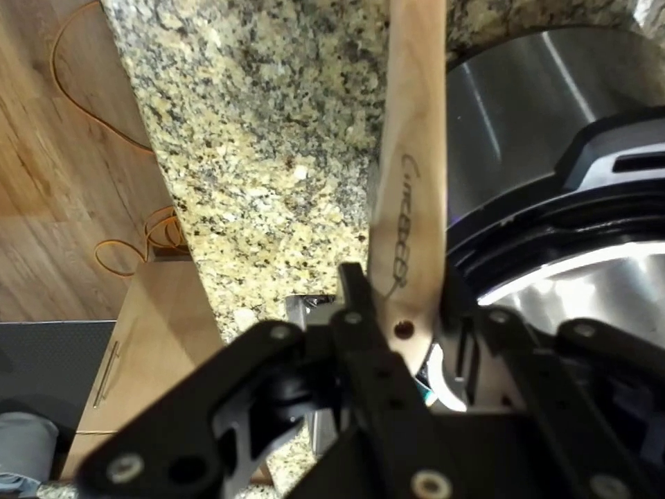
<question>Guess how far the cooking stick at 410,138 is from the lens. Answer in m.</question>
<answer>0.150 m</answer>
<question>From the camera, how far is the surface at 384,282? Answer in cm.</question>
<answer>15.3 cm</answer>
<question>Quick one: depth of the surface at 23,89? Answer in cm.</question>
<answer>136.8 cm</answer>
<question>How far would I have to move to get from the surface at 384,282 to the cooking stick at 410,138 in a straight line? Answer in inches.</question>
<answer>1.7 in</answer>
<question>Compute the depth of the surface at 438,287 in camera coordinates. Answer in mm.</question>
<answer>154 mm</answer>
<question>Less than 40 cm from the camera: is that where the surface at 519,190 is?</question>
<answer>yep</answer>
